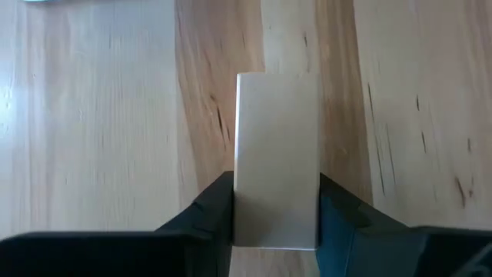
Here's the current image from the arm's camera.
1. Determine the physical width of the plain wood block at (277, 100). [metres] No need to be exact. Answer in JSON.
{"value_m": 0.03}
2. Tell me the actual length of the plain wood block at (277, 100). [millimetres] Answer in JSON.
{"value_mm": 60}
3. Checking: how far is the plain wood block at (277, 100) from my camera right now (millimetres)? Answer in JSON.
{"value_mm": 88}
